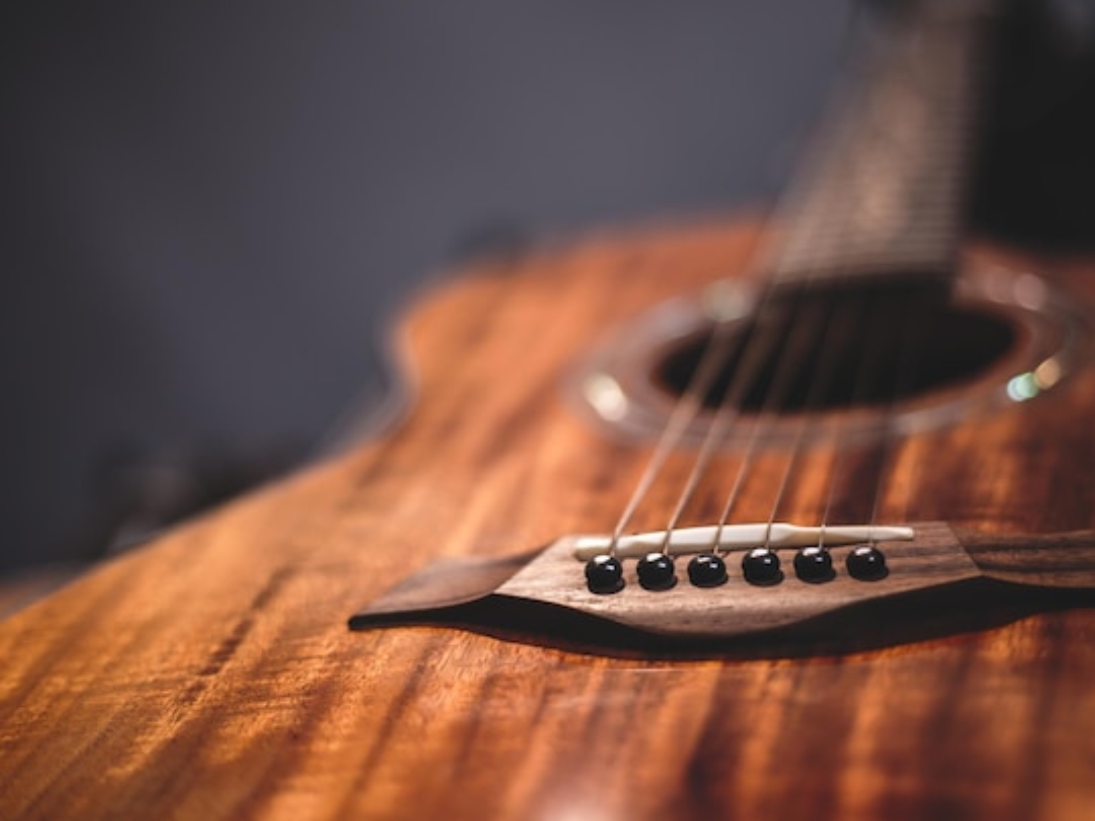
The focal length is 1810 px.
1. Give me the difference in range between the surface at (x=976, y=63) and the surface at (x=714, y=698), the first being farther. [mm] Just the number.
291
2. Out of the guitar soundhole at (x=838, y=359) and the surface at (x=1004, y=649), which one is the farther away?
guitar soundhole at (x=838, y=359)
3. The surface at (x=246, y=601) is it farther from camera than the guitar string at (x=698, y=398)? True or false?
false
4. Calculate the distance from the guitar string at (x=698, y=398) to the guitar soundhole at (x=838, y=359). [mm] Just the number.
52
